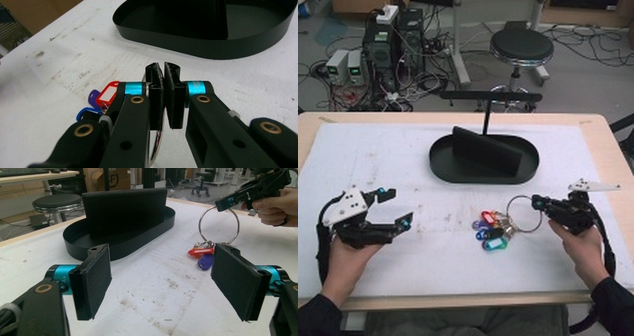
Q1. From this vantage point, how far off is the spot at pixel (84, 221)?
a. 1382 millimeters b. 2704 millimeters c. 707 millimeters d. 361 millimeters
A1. d. 361 millimeters

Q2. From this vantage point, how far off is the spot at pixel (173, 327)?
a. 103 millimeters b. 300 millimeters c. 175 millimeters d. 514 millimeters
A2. c. 175 millimeters

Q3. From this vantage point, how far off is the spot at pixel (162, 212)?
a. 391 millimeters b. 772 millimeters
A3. a. 391 millimeters

